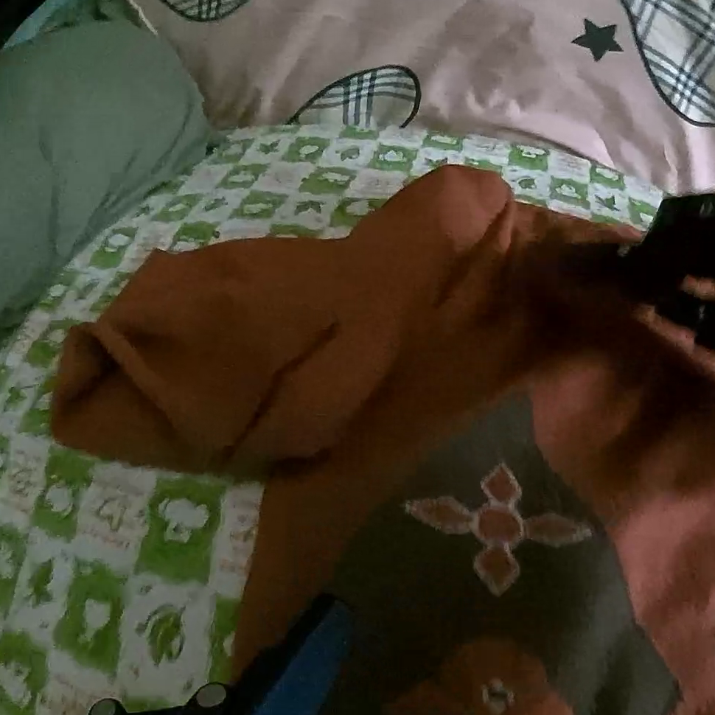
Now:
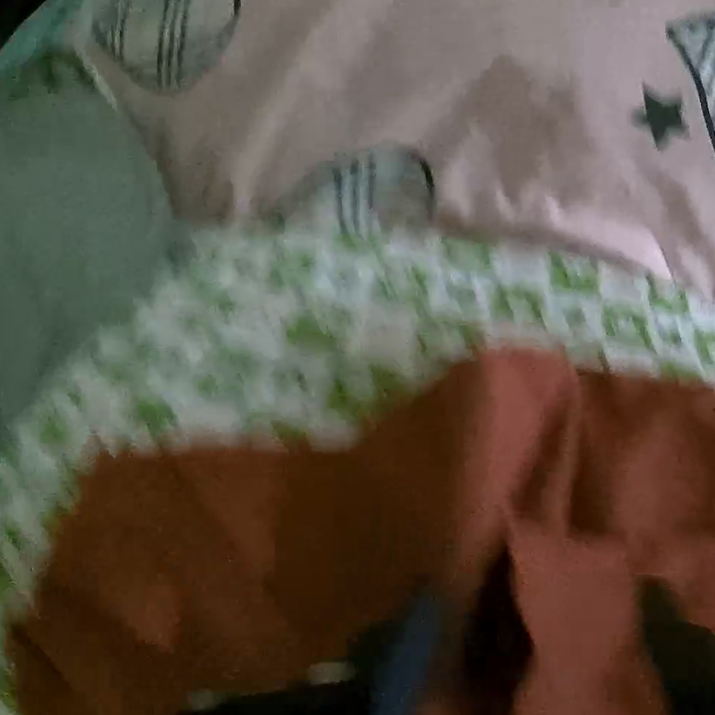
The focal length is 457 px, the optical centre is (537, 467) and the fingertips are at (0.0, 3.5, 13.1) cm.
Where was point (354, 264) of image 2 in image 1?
[355, 145]
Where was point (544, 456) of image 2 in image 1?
[490, 239]
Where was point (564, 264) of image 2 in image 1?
[522, 150]
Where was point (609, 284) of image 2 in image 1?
[557, 162]
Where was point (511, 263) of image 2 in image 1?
[478, 146]
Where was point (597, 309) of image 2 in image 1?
[546, 179]
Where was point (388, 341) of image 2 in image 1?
[380, 186]
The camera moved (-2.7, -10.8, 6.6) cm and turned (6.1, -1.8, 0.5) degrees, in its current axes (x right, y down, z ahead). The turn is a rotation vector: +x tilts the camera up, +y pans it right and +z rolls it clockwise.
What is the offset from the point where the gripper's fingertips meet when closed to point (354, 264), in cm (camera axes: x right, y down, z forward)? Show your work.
In image 1: (355, 145)
Lens distortion: too large to triangulate
Depth ~ 27.3 cm
Right of the camera ~ -12.6 cm
Down from the camera ~ -14.0 cm
From the fingertips = (right, down, depth) - fingertips = (-12.6, -14.0, 27.3) - (0.0, 3.5, 13.1) = (-12.6, -17.5, 14.2) cm
If I closed now, would that point be between the fingertips? no
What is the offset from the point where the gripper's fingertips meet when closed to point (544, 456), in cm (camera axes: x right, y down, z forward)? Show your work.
In image 1: (490, 239)
Lens distortion: too large to triangulate
Depth ~ 20.1 cm
Right of the camera = (x - centre x) * depth / focal length = (544 - 537) * 20.1 / 457 = 0.3 cm
Down from the camera = (y - centre y) * depth / focal length = (456 - 467) * 20.1 / 457 = -0.5 cm
From the fingertips = (right, down, depth) - fingertips = (0.3, -0.5, 20.1) - (0.0, 3.5, 13.1) = (0.3, -4.0, 7.0) cm
If I closed now, would that point be between the fingertips? no
